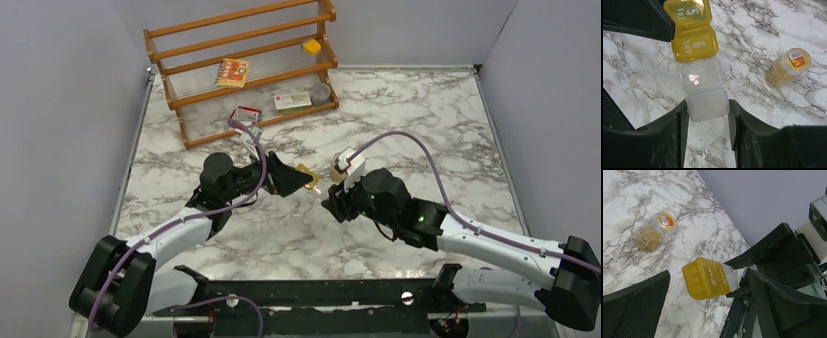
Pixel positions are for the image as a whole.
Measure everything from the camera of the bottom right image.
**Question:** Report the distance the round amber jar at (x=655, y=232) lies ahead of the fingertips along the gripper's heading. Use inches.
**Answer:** Around 4.6 in forward.

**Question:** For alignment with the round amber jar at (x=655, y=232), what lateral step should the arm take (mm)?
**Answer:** It's 105 mm to the left.

